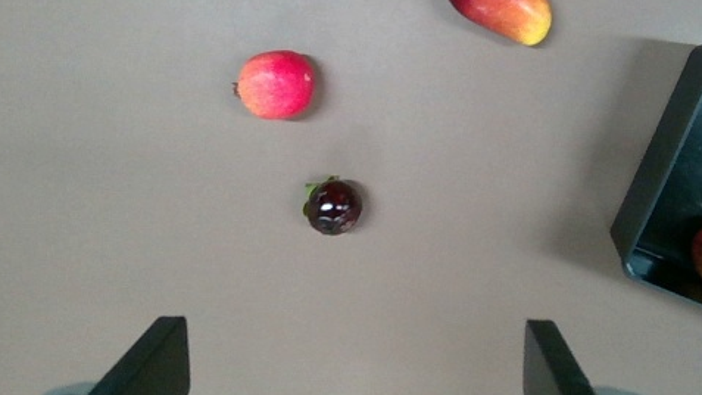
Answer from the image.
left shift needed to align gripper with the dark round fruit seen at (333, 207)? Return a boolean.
true

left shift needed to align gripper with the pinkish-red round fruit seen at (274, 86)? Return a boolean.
true

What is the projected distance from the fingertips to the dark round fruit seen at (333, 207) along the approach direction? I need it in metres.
Estimated 0.440 m.

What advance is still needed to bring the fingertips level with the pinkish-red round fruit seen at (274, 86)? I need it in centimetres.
42.5 cm in the pointing direction.

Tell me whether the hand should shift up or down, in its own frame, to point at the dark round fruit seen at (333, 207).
Move down.

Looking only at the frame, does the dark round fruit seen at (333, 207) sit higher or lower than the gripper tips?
The dark round fruit seen at (333, 207) is higher in the frame.

